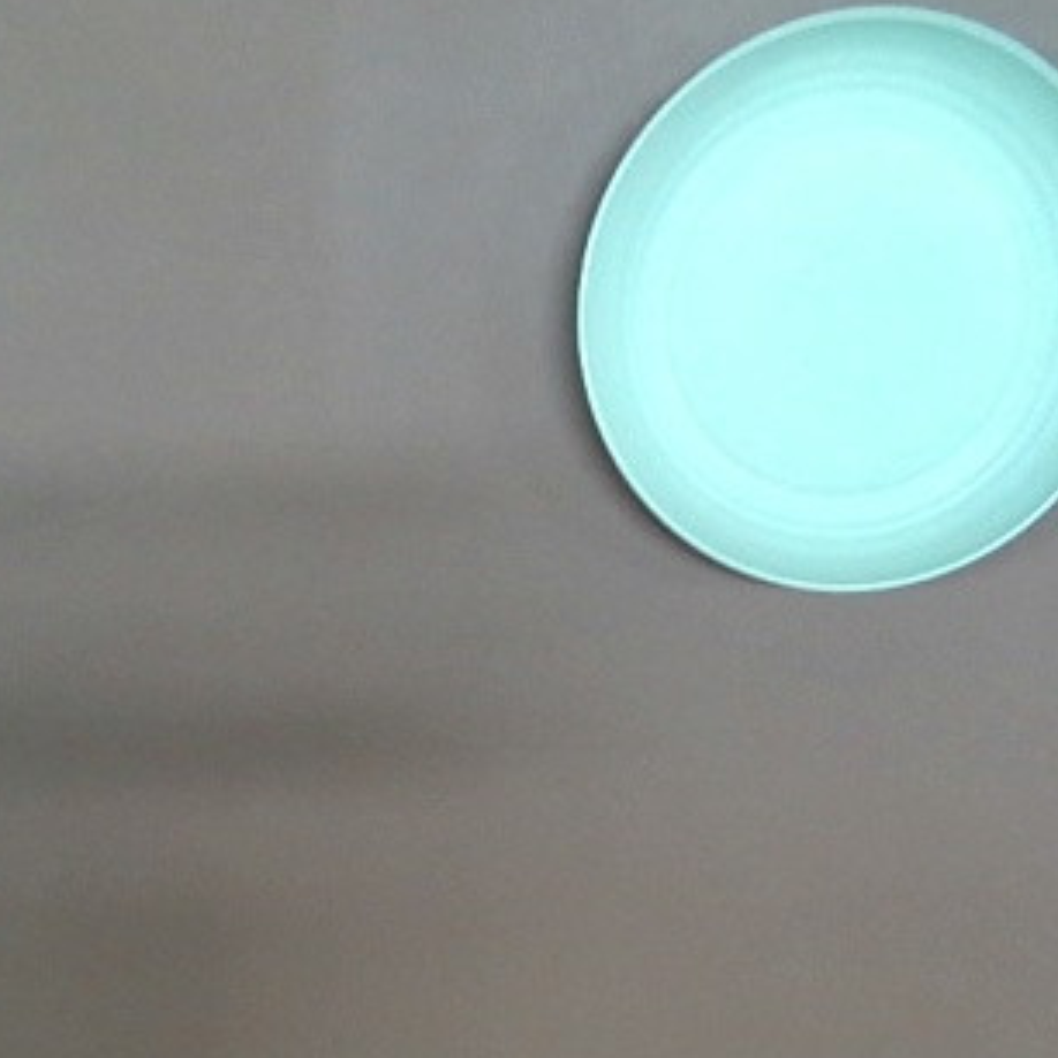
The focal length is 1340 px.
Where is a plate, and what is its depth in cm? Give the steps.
Position in the image: (869, 261)
Endpoints: (862, 8), (862, 589)
Size in the image = 589 − 8 = 581 px
Actual size ≈ 22.7 cm
Distance from the camera = focal length × actual size / size in the image = 1340 × 22.7 / 581 = 52.4 cm
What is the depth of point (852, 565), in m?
0.566
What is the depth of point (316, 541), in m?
0.588
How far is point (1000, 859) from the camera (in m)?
0.615
